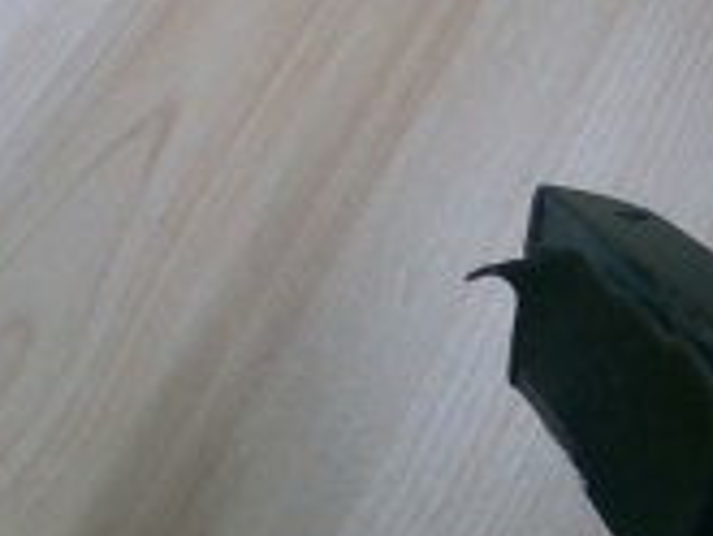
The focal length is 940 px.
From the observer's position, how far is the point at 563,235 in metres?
0.10

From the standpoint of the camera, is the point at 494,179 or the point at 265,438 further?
the point at 494,179

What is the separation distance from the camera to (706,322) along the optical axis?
8.3 cm

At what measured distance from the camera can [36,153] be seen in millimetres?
171

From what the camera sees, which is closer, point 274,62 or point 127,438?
point 127,438

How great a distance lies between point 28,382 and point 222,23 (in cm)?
8.0

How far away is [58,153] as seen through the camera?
17.2 centimetres

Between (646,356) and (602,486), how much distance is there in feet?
0.05

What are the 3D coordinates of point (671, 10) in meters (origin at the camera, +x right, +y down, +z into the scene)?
(0.064, -0.053, 0.209)

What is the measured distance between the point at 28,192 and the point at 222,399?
53 mm

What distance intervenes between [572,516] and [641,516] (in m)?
0.09

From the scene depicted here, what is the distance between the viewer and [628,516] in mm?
92

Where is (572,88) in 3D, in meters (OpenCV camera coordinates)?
(0.042, -0.036, 0.200)

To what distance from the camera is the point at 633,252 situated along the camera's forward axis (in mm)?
95

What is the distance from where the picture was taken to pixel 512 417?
18.1cm

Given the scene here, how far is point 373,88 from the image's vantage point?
19.0 centimetres

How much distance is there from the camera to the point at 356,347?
177 mm

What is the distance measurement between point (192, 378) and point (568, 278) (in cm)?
8.5

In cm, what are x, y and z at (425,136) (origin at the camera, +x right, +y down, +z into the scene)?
(1.3, -2.6, 19.0)
